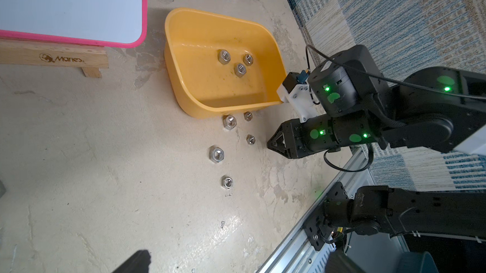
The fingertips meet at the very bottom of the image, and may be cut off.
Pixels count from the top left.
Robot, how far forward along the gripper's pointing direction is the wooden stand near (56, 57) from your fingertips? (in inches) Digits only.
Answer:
6.3
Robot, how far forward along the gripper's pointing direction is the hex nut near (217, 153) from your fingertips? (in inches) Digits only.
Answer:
9.7
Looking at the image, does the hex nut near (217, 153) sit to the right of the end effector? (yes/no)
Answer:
No.
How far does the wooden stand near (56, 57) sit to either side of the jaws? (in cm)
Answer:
left 19.9
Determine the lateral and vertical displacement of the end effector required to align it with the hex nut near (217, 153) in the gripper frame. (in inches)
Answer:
left 1.7, down 2.6
